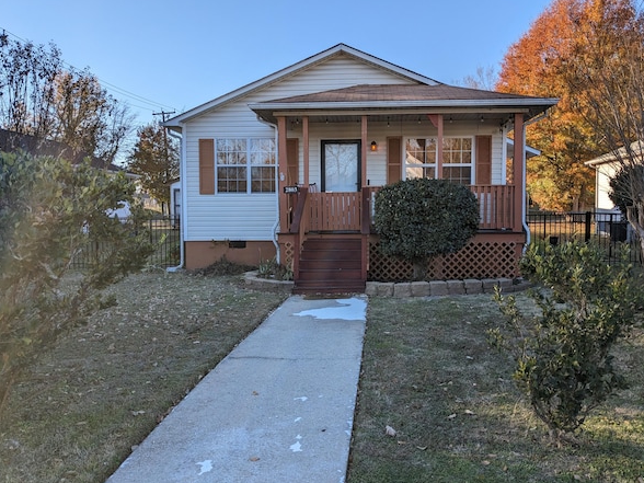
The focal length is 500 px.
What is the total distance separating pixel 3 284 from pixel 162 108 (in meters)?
39.2

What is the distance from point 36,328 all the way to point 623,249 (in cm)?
407

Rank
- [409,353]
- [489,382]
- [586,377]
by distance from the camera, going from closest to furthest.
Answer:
1. [586,377]
2. [489,382]
3. [409,353]

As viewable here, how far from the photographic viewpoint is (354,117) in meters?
10.4

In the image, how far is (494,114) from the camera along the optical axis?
31.8 feet

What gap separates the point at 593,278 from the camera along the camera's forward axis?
3.02m

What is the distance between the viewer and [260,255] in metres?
11.5

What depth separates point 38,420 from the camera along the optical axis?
3.46m

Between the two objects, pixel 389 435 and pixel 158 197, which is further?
pixel 158 197

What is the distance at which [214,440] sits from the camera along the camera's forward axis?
313 centimetres

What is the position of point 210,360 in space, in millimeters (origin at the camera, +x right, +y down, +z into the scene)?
(-1042, 1118, 4763)

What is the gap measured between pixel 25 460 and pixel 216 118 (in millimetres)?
9419

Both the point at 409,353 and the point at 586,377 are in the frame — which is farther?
the point at 409,353

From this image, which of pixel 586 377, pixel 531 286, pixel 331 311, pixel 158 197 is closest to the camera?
pixel 586 377

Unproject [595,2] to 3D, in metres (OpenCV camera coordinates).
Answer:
(10.62, -9.28, 19.37)

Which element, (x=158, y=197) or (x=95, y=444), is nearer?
(x=95, y=444)

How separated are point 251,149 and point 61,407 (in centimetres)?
843

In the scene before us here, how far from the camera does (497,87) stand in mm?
26305

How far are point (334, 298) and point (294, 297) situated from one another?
658 millimetres

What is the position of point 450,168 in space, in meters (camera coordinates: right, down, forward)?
(2.87, -1.64, 11.19)

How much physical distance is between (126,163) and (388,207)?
32.2 m

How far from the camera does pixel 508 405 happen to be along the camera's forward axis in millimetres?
3598

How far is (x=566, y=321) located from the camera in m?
2.86
